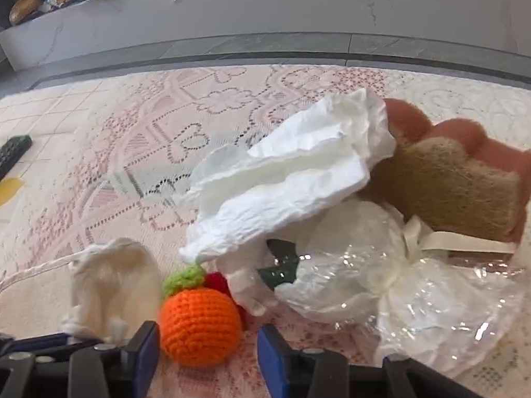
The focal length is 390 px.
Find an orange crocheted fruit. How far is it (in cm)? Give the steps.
Position in the image: (199, 321)
Endpoints: (197, 289), (203, 366)
Apparent size = sqrt((203 - 197)^2 + (366 - 289)^2) = 77 px
True size: about 3.8 cm
Distance = focal length * true size / apparent size = 390 * 3.8 / 77 = 19.2 cm
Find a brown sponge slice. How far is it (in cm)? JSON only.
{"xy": [462, 181], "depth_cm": 15.3}
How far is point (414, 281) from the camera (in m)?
0.14
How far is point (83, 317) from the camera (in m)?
0.20
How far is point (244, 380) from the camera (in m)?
0.19
